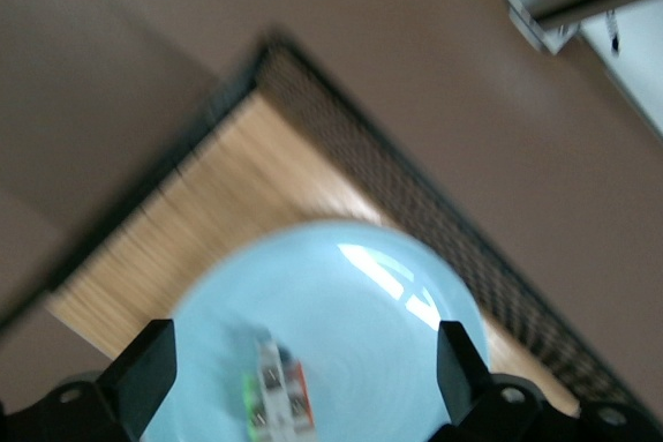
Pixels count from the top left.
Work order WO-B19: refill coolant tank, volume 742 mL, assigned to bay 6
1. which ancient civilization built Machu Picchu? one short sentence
The Inca built Machu Picchu.
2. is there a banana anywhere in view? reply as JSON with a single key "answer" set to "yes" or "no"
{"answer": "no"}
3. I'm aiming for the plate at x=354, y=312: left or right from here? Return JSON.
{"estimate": "right"}
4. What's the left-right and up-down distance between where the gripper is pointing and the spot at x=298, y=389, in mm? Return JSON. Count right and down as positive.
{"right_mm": -9, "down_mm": 58}
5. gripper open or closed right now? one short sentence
The gripper is open, with its two black fingers well apart.
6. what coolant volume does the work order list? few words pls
742 mL
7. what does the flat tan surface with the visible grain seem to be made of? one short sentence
It seems to be made of wood or bamboo.
